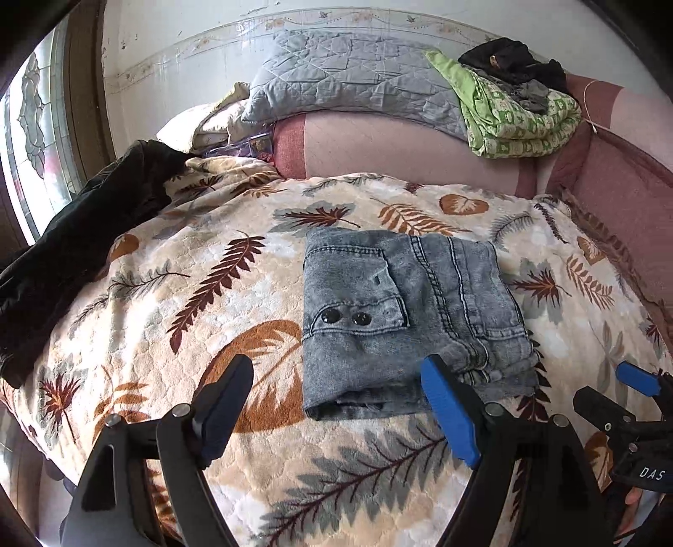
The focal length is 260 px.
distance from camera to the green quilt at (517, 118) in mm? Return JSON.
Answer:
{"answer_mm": 401}
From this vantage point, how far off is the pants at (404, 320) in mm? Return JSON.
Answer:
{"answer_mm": 197}
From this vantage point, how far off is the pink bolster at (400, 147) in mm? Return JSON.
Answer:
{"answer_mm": 580}
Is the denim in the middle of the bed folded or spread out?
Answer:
Folded.
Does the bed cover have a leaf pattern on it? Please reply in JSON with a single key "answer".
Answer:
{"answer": "yes"}
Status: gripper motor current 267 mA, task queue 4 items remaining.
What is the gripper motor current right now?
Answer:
267 mA.
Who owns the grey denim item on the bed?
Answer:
Can't tell from the photo.
